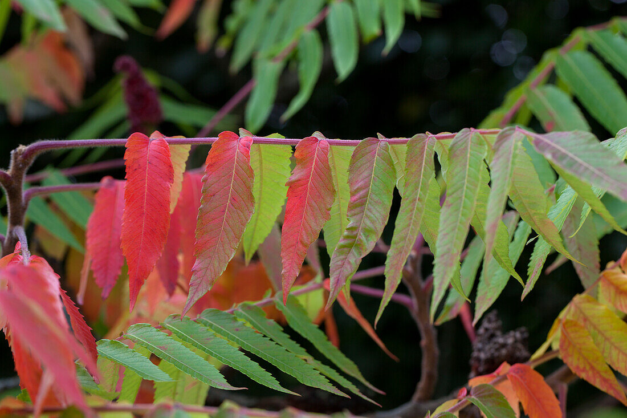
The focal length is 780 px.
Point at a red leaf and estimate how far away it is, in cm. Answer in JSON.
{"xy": [222, 210], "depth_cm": 40.3}
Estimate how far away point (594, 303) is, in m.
0.466
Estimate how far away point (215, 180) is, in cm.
40.9
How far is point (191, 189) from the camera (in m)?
0.546
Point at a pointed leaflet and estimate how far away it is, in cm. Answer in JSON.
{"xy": [457, 207], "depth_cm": 35.9}
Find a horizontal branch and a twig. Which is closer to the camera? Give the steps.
Horizontal branch: pixel (206, 141), depth ≈ 42.9 cm
Twig: pixel (57, 189), depth ≈ 50.7 cm
Compare the depths: 42.9 < 50.7
Closer to the camera: horizontal branch
